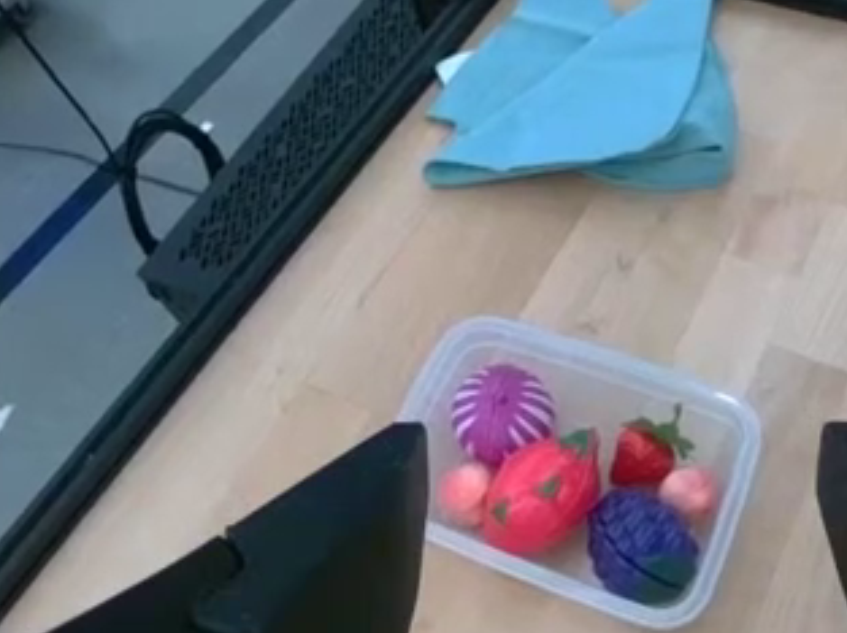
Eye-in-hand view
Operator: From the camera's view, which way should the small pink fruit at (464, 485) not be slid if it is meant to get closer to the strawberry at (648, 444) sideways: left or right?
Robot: left
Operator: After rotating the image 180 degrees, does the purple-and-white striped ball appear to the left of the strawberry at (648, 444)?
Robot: no
